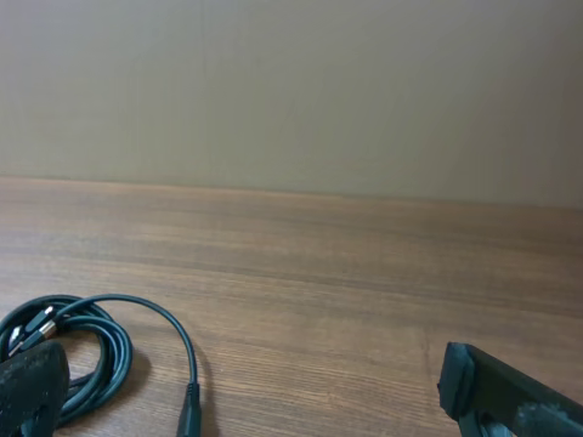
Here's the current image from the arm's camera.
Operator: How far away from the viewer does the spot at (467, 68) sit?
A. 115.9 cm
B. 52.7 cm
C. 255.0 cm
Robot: B
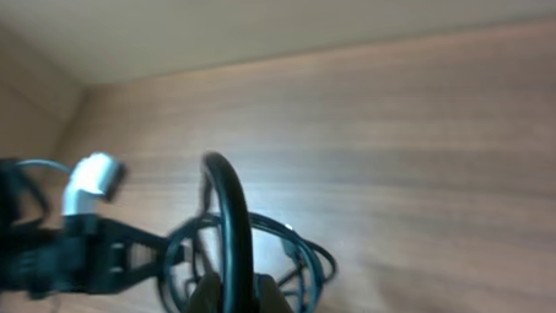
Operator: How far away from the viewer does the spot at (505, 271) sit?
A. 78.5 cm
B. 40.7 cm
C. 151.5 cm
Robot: B
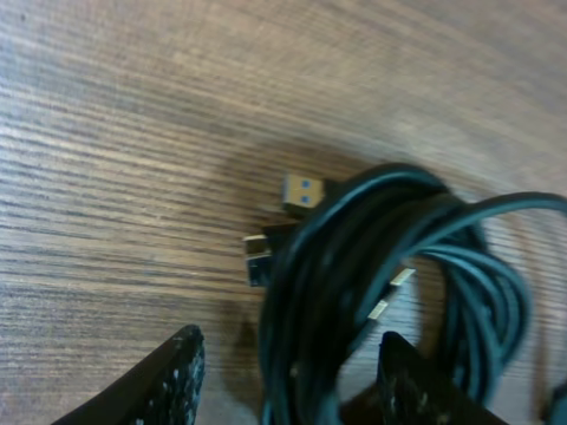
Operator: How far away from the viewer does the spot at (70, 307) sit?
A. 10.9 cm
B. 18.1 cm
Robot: A
